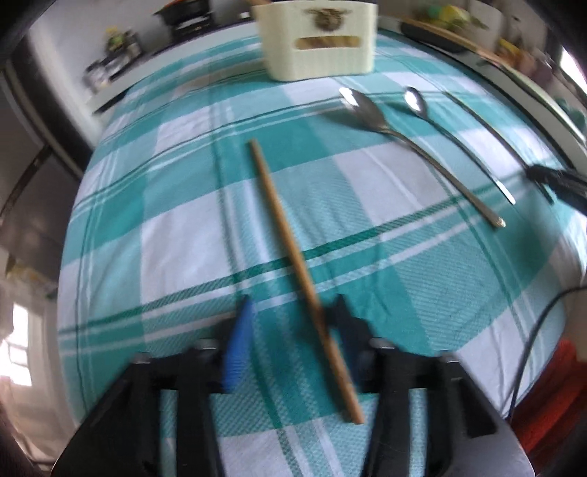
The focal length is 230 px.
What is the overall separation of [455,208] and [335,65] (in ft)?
0.844

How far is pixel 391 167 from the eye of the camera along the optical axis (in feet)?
0.555

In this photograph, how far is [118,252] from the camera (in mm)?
161

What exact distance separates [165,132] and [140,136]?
56 millimetres

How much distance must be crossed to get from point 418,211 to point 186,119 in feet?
0.954

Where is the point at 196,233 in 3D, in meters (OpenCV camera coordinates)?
(-0.071, -0.007, 0.159)

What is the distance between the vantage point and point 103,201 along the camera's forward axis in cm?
19.8

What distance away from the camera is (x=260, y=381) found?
109 millimetres

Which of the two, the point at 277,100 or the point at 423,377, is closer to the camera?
the point at 423,377

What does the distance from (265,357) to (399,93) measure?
331mm

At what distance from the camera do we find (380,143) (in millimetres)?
184

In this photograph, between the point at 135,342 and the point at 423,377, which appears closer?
the point at 423,377

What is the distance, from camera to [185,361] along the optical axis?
6.6cm

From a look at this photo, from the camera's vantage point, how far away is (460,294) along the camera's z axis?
0.115m

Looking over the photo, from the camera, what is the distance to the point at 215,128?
222mm

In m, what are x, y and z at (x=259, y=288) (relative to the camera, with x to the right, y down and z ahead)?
(-0.019, 0.028, 0.135)

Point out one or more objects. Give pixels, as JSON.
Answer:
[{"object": "cream holder", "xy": [319, 40]}]

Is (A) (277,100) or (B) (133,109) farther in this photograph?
(B) (133,109)
